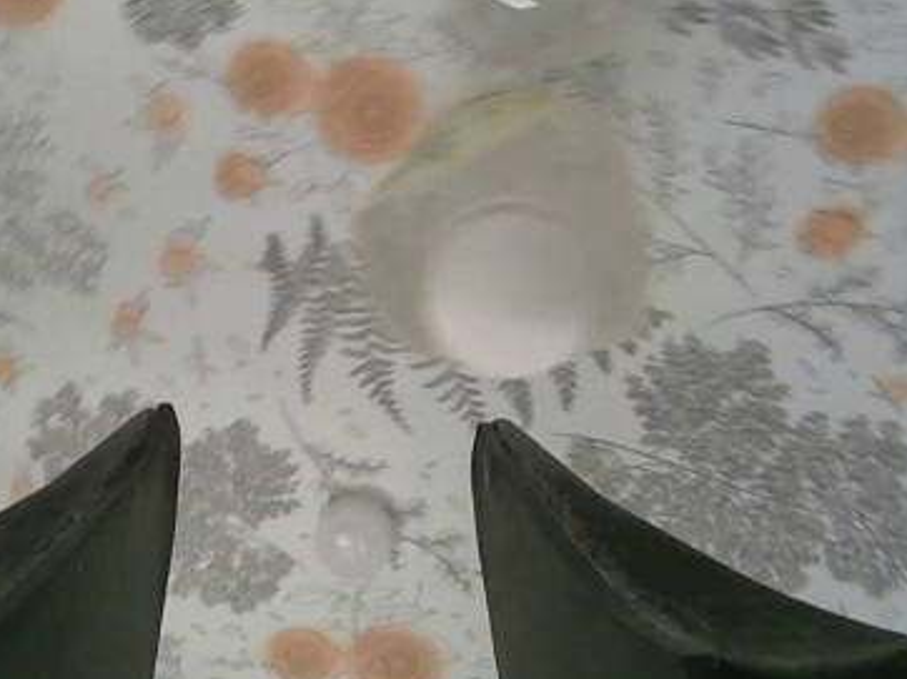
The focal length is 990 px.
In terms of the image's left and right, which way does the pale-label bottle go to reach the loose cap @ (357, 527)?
left
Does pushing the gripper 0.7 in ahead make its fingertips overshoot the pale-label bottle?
no
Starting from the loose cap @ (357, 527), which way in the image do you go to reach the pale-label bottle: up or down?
up
